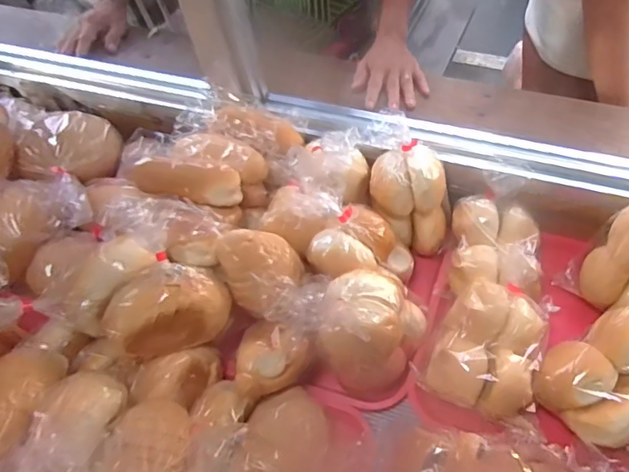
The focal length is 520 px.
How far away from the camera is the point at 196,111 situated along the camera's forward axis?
0.72 meters

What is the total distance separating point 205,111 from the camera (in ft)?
2.37

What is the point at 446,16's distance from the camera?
2.08 meters

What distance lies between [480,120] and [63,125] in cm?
61.1

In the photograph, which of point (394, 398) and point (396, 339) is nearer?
point (396, 339)

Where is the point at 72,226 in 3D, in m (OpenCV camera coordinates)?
(-0.305, -0.013, 0.727)

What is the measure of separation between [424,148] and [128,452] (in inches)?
17.69

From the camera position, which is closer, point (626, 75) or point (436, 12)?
point (626, 75)

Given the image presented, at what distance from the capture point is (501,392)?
53.2cm

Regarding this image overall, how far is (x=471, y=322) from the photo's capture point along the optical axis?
557 millimetres

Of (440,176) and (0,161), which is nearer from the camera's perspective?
(440,176)

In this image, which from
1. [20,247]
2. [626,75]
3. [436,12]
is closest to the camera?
[20,247]

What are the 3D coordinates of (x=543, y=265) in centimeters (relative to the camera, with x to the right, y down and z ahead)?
(30.5, 3.9, 66.2)

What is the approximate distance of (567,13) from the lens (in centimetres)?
89.2

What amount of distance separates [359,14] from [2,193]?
682 millimetres

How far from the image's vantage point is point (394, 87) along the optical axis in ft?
2.73

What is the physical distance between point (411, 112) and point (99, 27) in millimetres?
593

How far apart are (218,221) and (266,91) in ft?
0.89

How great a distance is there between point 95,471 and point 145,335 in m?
0.13

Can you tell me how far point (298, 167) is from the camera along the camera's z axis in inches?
24.63

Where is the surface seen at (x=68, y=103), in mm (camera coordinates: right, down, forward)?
(-389, -216, 900)

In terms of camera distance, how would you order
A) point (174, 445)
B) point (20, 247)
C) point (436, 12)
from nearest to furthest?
point (174, 445) < point (20, 247) < point (436, 12)

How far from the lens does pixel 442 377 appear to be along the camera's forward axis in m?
0.57
